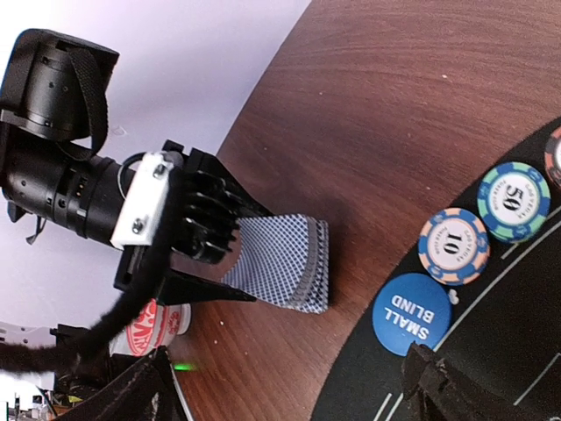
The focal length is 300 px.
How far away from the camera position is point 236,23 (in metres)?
0.372

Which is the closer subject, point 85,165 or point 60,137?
point 60,137

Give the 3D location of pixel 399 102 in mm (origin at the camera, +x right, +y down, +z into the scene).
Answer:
(89, -83, 210)

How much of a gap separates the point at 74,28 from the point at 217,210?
1.309 feet

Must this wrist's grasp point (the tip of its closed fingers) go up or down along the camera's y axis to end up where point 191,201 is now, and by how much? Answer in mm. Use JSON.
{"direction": "up", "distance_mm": 57}

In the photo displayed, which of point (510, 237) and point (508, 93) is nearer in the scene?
point (510, 237)

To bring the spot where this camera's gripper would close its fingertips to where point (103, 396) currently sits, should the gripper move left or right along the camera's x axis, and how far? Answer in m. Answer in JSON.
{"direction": "left", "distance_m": 0.050}

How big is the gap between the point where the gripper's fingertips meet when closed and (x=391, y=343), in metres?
0.088

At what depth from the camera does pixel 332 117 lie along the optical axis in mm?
260

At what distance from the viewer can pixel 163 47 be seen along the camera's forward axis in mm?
354

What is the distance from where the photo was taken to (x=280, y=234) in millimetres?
200

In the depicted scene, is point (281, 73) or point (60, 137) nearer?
point (60, 137)

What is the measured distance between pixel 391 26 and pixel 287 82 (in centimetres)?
14.4

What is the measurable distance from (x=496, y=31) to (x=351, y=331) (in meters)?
0.244

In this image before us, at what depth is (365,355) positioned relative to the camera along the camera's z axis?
0.164 m

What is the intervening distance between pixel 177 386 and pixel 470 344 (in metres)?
0.330

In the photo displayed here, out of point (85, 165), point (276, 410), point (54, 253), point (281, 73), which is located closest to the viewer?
point (85, 165)

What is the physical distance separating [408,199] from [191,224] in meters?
0.138

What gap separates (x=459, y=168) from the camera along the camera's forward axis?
16.1cm

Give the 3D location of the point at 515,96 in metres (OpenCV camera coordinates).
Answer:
(0.147, -0.071, 0.140)

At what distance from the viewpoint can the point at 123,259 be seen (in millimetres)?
156

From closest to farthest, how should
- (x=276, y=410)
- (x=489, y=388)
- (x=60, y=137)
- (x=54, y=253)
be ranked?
(x=489, y=388), (x=60, y=137), (x=276, y=410), (x=54, y=253)

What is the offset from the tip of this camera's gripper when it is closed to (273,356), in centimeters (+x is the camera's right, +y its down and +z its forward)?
(-1.1, 6.5, 12.9)

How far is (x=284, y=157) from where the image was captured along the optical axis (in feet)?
0.964

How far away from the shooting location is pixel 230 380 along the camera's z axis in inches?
9.69

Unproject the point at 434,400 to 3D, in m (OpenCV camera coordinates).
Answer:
(0.045, 0.058, 0.069)

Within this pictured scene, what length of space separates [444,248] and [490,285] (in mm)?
33
